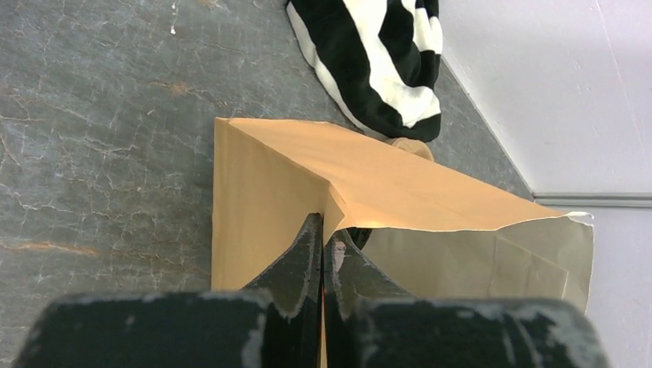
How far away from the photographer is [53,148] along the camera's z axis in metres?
0.307

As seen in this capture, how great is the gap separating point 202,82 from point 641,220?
0.940 metres

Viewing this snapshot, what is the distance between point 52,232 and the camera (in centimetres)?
30.6

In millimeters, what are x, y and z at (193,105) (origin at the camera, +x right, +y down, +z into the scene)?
(-133, -79, 383)

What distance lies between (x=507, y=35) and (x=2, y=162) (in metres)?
0.688

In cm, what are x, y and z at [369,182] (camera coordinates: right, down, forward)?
(2.0, -0.1, 18.1)

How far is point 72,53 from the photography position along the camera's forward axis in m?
0.316

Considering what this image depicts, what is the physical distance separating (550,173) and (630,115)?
0.241m

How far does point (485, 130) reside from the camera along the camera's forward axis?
794mm

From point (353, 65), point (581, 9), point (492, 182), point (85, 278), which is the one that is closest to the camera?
point (85, 278)

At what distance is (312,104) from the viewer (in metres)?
0.486

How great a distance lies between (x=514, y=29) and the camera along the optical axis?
616mm

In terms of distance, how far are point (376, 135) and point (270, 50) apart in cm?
17.9

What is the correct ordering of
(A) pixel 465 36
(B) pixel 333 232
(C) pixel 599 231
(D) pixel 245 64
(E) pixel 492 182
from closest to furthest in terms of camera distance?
(B) pixel 333 232 → (D) pixel 245 64 → (A) pixel 465 36 → (E) pixel 492 182 → (C) pixel 599 231

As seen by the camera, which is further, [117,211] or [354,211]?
[117,211]

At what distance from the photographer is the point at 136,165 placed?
348 millimetres

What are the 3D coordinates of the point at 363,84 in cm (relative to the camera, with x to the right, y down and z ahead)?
(4.6, -12.1, 46.4)

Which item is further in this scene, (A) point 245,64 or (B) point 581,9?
(B) point 581,9

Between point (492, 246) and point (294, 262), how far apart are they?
0.150 metres

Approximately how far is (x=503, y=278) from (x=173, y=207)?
0.294 metres

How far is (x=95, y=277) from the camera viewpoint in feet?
1.068

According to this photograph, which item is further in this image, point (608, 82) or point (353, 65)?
point (608, 82)

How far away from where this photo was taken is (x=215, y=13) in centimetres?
40.0
